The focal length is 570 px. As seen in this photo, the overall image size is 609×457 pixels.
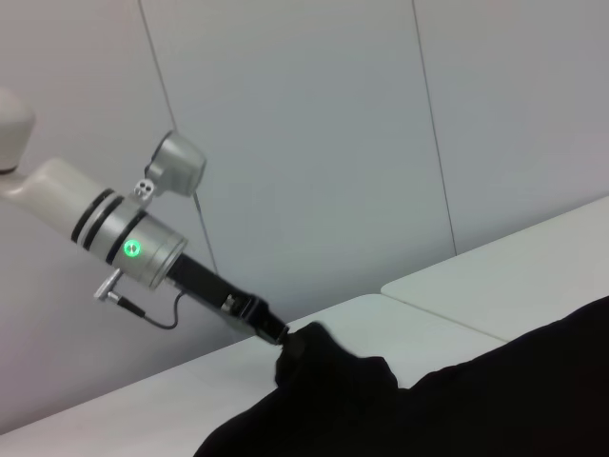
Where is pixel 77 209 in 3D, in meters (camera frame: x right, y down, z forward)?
(-0.197, -0.017, 0.492)

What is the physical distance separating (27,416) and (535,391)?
634 mm

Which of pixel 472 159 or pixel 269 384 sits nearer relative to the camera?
pixel 269 384

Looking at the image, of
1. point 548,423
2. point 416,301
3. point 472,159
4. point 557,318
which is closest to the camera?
point 548,423

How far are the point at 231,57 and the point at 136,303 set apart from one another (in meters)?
0.362

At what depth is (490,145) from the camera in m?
0.953

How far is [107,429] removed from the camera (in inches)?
25.39

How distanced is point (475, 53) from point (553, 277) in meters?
0.383

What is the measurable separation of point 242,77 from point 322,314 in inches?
13.72

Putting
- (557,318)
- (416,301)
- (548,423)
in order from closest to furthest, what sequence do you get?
1. (548,423)
2. (557,318)
3. (416,301)

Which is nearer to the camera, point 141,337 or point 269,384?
point 269,384

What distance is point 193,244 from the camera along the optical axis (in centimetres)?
81.8

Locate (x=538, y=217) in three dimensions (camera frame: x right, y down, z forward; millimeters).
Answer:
(396, -21, 1009)

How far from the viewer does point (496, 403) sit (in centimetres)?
47.4

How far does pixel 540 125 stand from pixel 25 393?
87.8cm

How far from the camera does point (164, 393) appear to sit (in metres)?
0.693

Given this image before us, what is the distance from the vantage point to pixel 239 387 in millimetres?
656

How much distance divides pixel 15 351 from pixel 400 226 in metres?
0.575

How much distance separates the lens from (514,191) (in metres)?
0.985

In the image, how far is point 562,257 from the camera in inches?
31.43

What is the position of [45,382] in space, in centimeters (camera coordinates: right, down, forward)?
(-34.9, 20.1, 76.7)

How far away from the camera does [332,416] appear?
0.491 meters

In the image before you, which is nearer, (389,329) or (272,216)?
(389,329)
